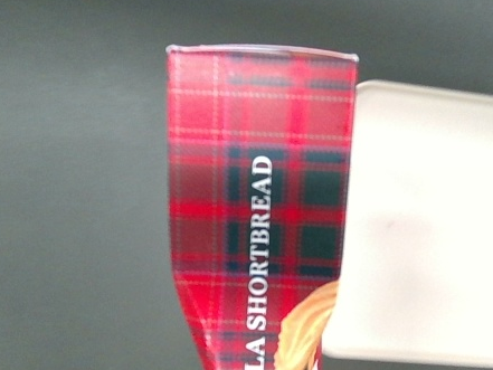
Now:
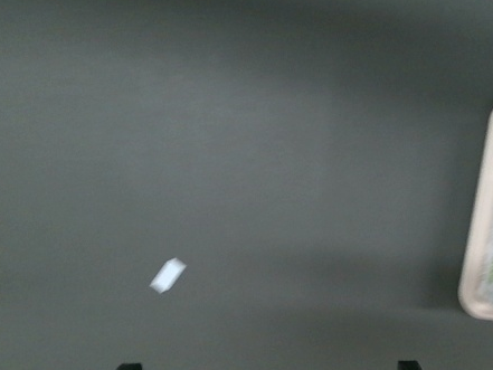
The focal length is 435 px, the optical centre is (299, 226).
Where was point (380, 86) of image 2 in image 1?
hidden
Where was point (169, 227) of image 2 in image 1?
out of view
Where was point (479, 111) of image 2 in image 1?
hidden
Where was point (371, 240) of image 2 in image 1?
hidden
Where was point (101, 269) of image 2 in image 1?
out of view
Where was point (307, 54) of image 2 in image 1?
[98, 36]
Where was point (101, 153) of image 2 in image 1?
out of view
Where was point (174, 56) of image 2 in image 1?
out of view
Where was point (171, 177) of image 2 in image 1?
out of view
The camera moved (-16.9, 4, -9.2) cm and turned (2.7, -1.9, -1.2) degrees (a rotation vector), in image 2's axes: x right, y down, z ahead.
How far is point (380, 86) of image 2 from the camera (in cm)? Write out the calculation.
Match in image 1: hidden, so can't triangulate
Depth: about 48.8 cm
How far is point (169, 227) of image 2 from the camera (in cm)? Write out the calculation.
Match in image 1: out of view, so can't triangulate
Depth: about 49.6 cm
